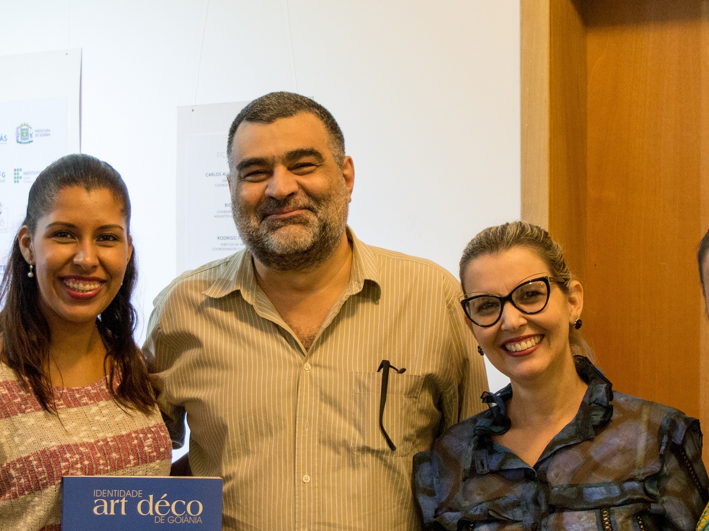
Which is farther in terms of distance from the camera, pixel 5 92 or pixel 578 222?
pixel 5 92

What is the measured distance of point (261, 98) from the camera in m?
1.80

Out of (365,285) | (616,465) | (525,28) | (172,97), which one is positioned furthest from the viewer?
(172,97)

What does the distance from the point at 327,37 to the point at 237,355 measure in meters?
1.08

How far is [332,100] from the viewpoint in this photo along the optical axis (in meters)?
2.51

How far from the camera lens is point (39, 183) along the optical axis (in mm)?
1670

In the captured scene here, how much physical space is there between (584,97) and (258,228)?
1074 mm

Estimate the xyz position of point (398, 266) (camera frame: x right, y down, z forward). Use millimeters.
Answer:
(81, 2, 1855)

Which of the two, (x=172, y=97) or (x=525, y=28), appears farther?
(x=172, y=97)

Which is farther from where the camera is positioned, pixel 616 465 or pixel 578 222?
pixel 578 222

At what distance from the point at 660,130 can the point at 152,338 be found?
1.31 m

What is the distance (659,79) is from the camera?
7.88 ft

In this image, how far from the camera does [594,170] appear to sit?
2456 mm

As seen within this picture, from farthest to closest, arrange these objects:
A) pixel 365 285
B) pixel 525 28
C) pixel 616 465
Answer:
pixel 525 28 → pixel 365 285 → pixel 616 465

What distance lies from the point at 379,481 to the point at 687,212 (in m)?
1.11

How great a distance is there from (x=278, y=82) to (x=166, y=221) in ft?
1.64

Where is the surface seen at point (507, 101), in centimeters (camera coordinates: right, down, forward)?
(36, -38, 233)

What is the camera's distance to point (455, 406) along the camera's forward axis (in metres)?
1.86

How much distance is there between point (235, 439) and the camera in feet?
5.69

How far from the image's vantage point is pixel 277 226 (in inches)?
68.5

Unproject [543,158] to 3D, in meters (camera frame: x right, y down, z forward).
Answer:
(0.43, -0.24, 2.28)

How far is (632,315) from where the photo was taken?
240cm

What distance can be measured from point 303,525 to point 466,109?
1.13 metres
